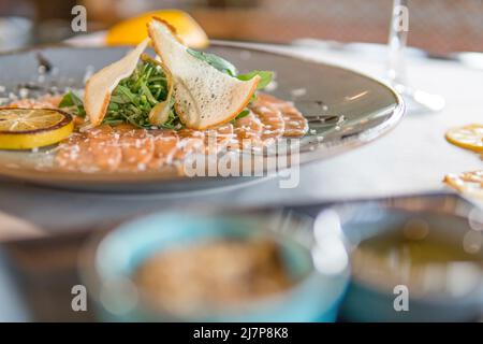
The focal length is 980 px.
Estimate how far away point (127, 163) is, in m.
0.46
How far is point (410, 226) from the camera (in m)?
0.40
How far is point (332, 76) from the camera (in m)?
0.59
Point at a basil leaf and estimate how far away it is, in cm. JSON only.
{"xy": [215, 61], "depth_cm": 54.2}
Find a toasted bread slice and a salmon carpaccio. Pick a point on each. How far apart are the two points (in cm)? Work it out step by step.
Toasted bread slice: at (199, 83), depth ~ 53.1 cm
Salmon carpaccio: at (172, 142), depth ~ 49.4 cm
Offset across the image ~ 3.5 cm
Depth offset = 53.1 - 49.4 = 3.7 cm
Total distance = sqrt(offset across the image**2 + depth offset**2) = sqrt(3.5**2 + 3.7**2) = 5.1 cm
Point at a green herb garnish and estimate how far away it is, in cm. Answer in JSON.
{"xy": [154, 91], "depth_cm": 55.4}
